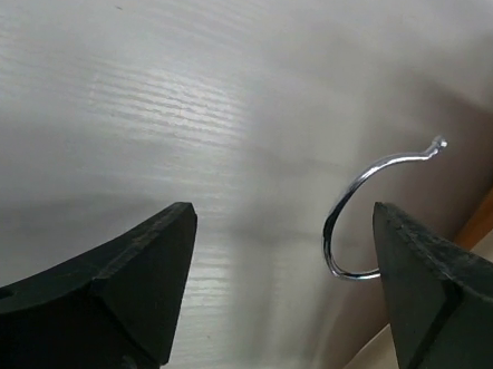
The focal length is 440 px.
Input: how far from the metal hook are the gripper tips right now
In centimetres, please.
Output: 18cm
